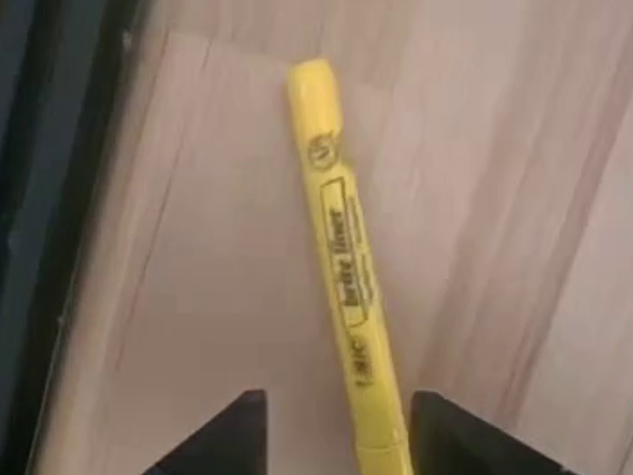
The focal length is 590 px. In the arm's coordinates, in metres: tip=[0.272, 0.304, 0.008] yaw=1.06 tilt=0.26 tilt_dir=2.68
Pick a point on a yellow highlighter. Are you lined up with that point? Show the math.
Yellow highlighter: at (356, 339)
Going straight down, the gripper lands at: (339, 410)
Error right in the image ≈ 0.003 m
Error up in the image ≈ 0.015 m
Image right, in the arm's axes = (cos(yaw), sin(yaw)) = (cos(1.06), sin(1.06)) = (0.489, 0.872)
Image up, in the arm's axes = (-sin(yaw), cos(yaw)) = (-0.872, 0.489)
Move = error right · image right + error up · image up = 0.003 · (0.489, 0.872) + 0.015 · (-0.872, 0.489) = (-0.012, 0.010) m
New position = tip + move = (0.272, 0.304) + (-0.012, 0.010) = (0.260, 0.314) m
Distance to move = √((-0.012)² + 0.010²) = 0.016 m
Lined up (within 0.02 m)? 0.016 < 0.02, so yes
